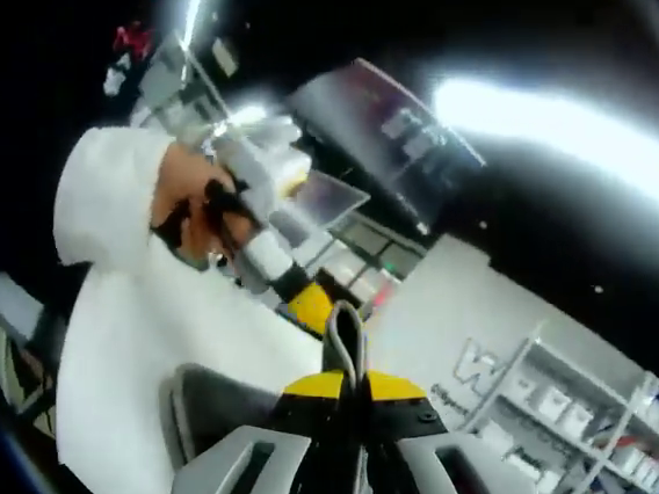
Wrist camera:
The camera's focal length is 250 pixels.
Question: The spot at pixel (x=542, y=180) or the spot at pixel (x=335, y=269): which one is nearer the camera?
Answer: It looks like the spot at pixel (x=542, y=180) is nearer.

Question: Compute the depth of the spot at pixel (x=486, y=93) in camera coordinates. No need to be exact.
Answer: The camera is 1.4m from the spot at pixel (x=486, y=93).

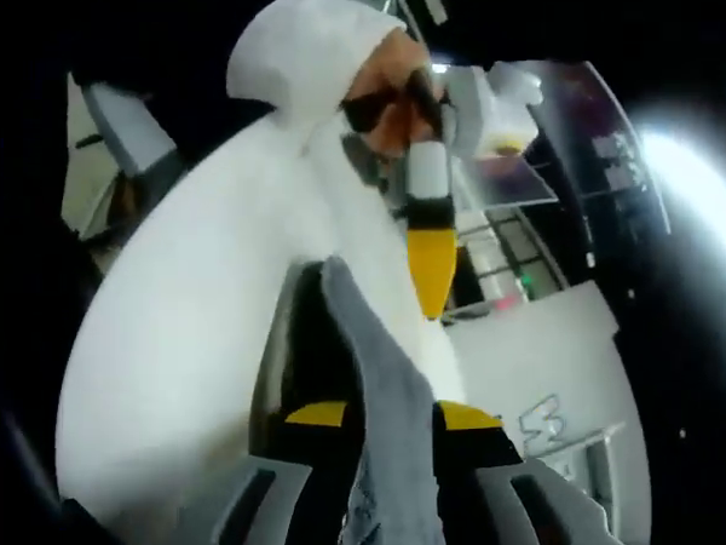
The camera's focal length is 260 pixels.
Question: The spot at pixel (x=196, y=374) or the spot at pixel (x=568, y=120): which one is nearer the camera?
Answer: It looks like the spot at pixel (x=196, y=374) is nearer.

Question: Compute the depth of the spot at pixel (x=587, y=198) in camera coordinates. No need to be exact.
Answer: The camera is 0.4m from the spot at pixel (x=587, y=198).

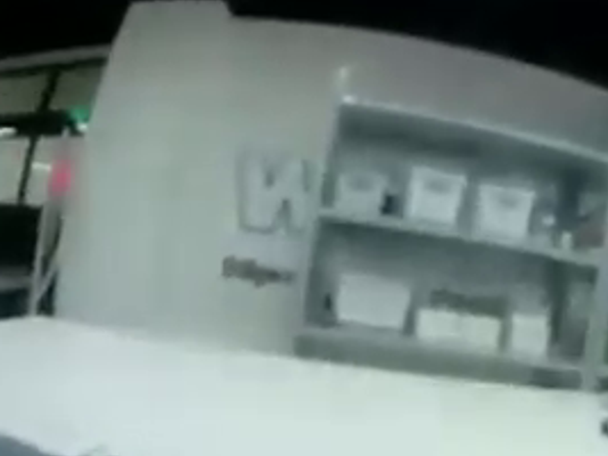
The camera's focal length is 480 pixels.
Question: The table at (x=395, y=436) or the spot at pixel (x=360, y=235): which one is nearer the camera?
Answer: It looks like the table at (x=395, y=436) is nearer.

Question: Compute the depth of the spot at pixel (x=504, y=201) in camera coordinates. No need to be exact.
Answer: The camera is 2.2m from the spot at pixel (x=504, y=201).

